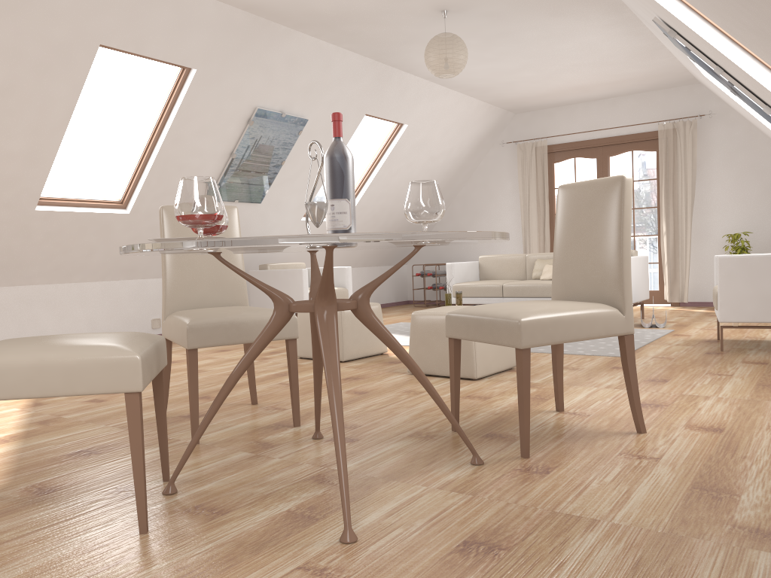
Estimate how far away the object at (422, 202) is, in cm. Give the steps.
Opposite edges: (424, 180), (424, 231)
True size ≈ 16.7 cm
Size in the image = 231 − 180 = 51 px
Focal length ≈ 670 px
Distance from the camera = focal length × true size ÷ size in the image = 670 × 16.7 ÷ 51 = 219.4 cm
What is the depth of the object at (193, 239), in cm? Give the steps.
Opposite edges: (148, 240), (225, 238)
True size ≈ 23.5 cm
Size in the image = √((225 − 148)² + (240 − 238)²) = 77 px
Distance from the camera = focal length × true size ÷ size in the image = 670 × 23.5 ÷ 77 = 204.5 cm
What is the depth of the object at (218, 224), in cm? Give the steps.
Opposite edges: (222, 202), (203, 236)
True size ≈ 13.9 cm
Size in the image = √((222 − 203)² + (236 − 202)²) = 39 px
Distance from the camera = focal length × true size ÷ size in the image = 670 × 13.9 ÷ 39 = 238.8 cm
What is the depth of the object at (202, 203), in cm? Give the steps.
Opposite edges: (199, 176), (199, 238)
True size ≈ 17.3 cm
Size in the image = 238 − 176 = 62 px
Distance from the camera = focal length × true size ÷ size in the image = 670 × 17.3 ÷ 62 = 187.0 cm
